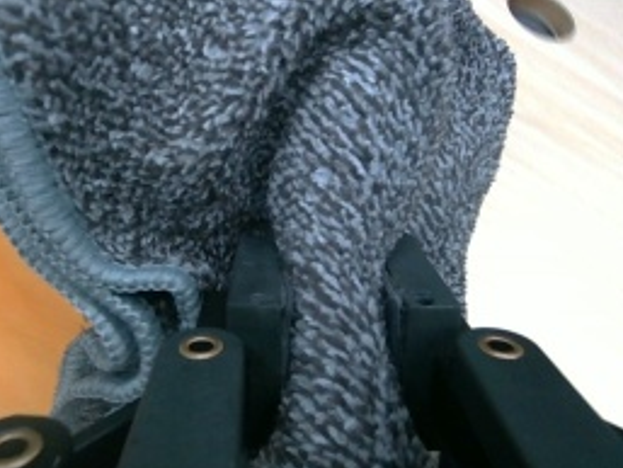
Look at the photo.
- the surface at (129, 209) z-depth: 88 mm.
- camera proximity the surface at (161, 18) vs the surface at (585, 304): The surface at (161, 18).
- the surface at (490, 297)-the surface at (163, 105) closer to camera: The surface at (163, 105).
